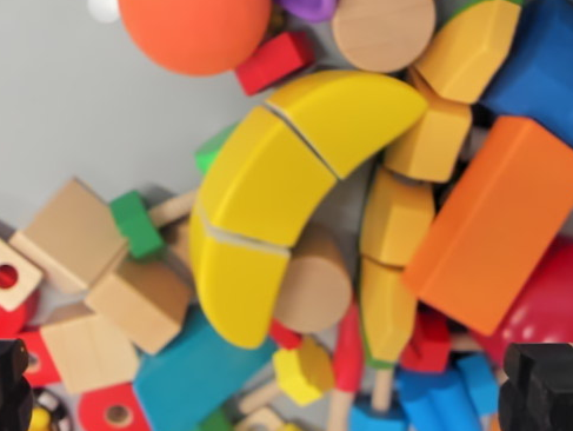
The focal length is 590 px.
What's the camera's distance to the surface at column 546, row 113?
Answer: approx. 0.258 m
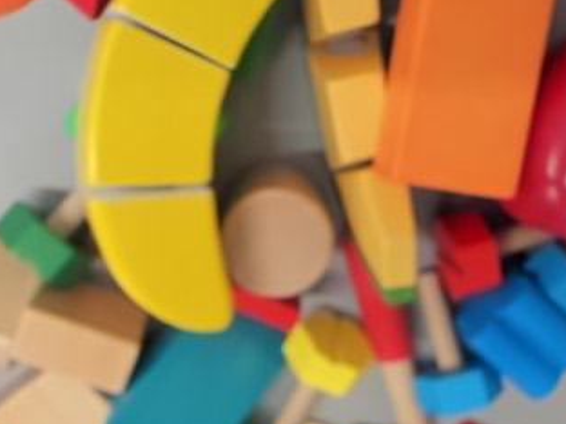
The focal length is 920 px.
What's the camera's distance to the surface at column 340, row 106?
Answer: approx. 0.319 m
